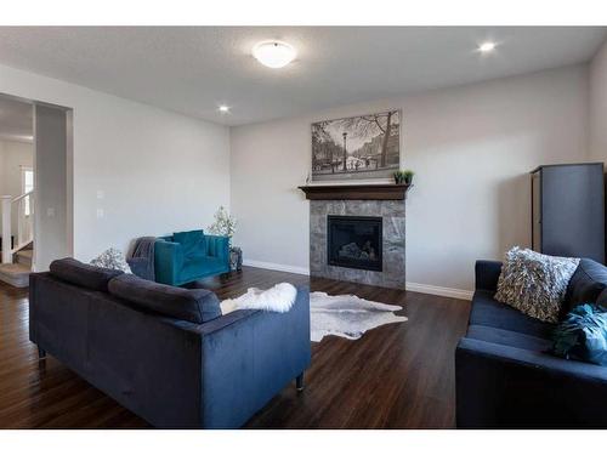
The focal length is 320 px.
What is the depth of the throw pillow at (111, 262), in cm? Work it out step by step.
Endpoints: (89, 262), (131, 271)
Real size ≈ 38.5 cm
Size in pixels = √((131 - 89)² + (271 - 262)²) = 43 px
Distance = focal length · real size / size in pixels = 320 · 38.5 / 43 = 286.5 cm
